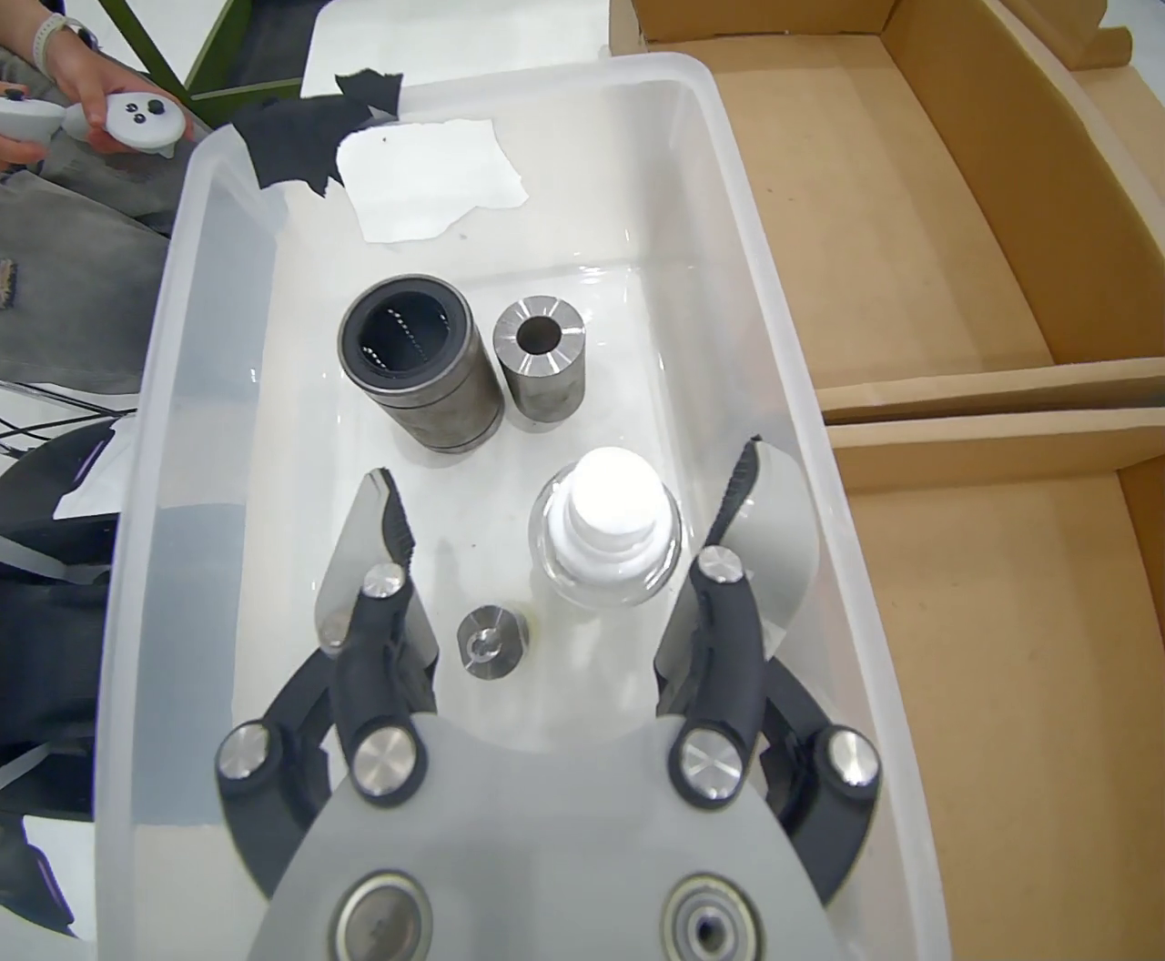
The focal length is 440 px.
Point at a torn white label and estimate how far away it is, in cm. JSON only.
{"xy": [428, 186], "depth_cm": 18.7}
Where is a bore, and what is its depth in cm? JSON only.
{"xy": [539, 334], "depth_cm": 18.4}
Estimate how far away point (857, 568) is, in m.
0.10
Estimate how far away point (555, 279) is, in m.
0.24
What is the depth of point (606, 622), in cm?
19.3
